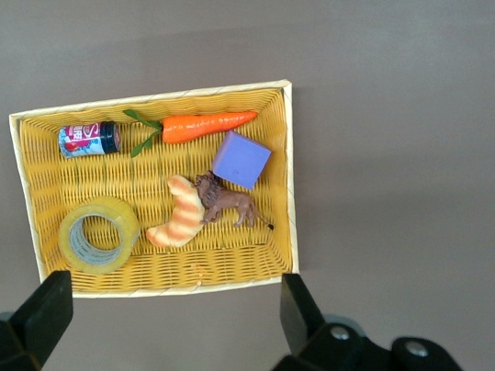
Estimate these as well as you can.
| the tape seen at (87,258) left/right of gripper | left |
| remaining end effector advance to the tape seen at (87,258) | 0.367 meters |
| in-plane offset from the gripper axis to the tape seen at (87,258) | 0.163 meters left / 0.147 meters down |
